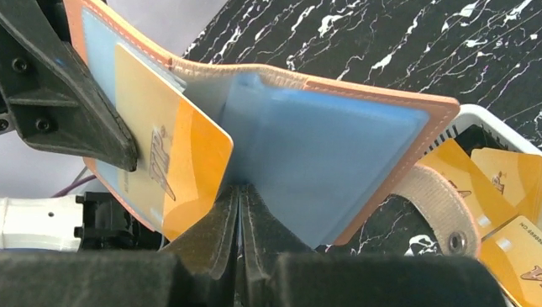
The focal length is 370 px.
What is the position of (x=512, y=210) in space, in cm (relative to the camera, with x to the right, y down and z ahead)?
(20.5, 4.8, 32.6)

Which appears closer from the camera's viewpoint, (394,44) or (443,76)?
(443,76)

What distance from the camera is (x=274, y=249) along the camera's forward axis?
3.21 inches

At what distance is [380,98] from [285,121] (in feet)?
0.098

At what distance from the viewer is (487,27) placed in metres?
0.429

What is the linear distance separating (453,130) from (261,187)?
0.313 m

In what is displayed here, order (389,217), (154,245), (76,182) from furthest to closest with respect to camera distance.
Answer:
(76,182)
(154,245)
(389,217)

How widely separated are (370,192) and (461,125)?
0.288m

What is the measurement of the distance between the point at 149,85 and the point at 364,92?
67 mm

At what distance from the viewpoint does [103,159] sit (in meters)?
0.146

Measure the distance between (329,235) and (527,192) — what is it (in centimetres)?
24.6

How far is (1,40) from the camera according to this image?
14.6cm

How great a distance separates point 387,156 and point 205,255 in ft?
0.255

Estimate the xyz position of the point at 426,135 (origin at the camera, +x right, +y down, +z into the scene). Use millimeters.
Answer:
(51, -6, 123)

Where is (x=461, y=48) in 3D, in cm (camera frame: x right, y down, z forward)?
(22.1, -12.2, 43.6)

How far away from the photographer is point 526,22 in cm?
41.0

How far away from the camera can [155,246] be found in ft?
1.694

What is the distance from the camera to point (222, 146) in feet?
0.353

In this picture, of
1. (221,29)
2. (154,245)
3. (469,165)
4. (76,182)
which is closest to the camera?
(469,165)

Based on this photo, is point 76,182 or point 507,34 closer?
point 507,34

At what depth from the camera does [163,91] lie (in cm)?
11.0

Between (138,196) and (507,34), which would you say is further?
(507,34)

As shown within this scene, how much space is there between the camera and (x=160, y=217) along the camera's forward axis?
0.156 meters
